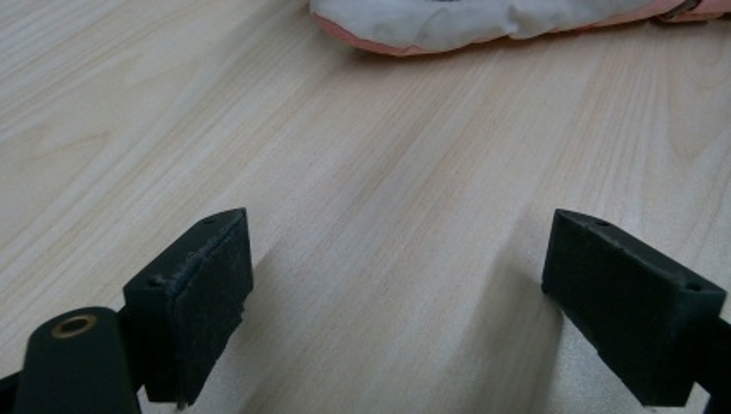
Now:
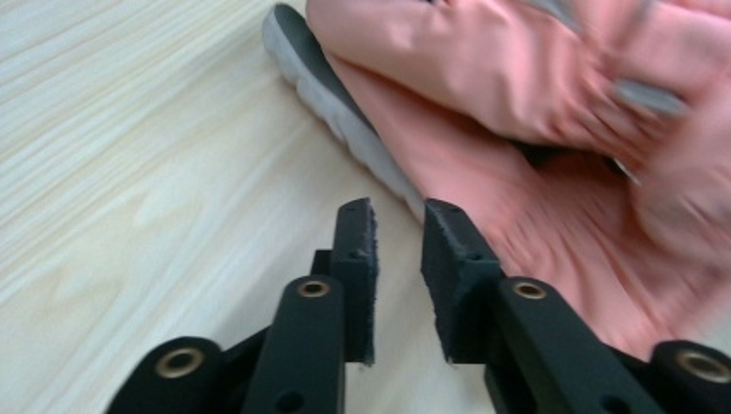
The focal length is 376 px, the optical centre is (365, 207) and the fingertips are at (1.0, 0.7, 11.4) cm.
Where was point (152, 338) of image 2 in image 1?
[141, 184]
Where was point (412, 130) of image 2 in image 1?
out of view
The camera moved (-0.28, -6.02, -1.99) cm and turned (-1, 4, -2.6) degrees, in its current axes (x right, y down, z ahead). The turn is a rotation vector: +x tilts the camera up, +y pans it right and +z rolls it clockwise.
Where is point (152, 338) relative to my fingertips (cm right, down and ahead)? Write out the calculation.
Match in image 1: (141, 184)
Lens distortion: small
Corrected for the turn = (141, 184) rotated by (1, -4, 2.6) degrees = (105, 165)
Shift in y = 165 - 338 = -173 px
Pixels from centre = 165 - 207 = -42 px
Depth = (focal length * move down - pixels from centre * move ahead) / shift = (376 * (-6.02) - (-42) * (-1.99)) / (-173) = (-2263.52 - 83.58) / (-173) = -2347.1 / (-173) = 13.6 cm
Right of the camera = (x - centre x) * depth / focal length = (152 - 365) * 13.6 / 376 = -7.7 cm
Down from the camera = (y - centre y) * depth / focal length = (338 - 207) * 13.6 / 376 = 4.7 cm
Offset = (right, down, depth) - fingertips = (-7.7, 4.7, 13.6) - (1.0, 0.7, 11.4) = (-8.7, 4.0, 2.2) cm
Between the fingers? no
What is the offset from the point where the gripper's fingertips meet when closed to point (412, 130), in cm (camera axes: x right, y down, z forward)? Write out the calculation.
Match in image 1: out of view, so can't triangulate
Estimated depth ≈ 14.1 cm
Right of the camera = (x - centre x) * depth / focal length = (412 - 365) * 14.1 / 376 = 1.8 cm
Down from the camera = (y - centre y) * depth / focal length = (130 - 207) * 14.1 / 376 = -2.9 cm
Offset = (right, down, depth) - fingertips = (1.8, -2.9, 14.1) - (1.0, 0.7, 11.4) = (0.8, -3.6, 2.7) cm
Between the fingers? no
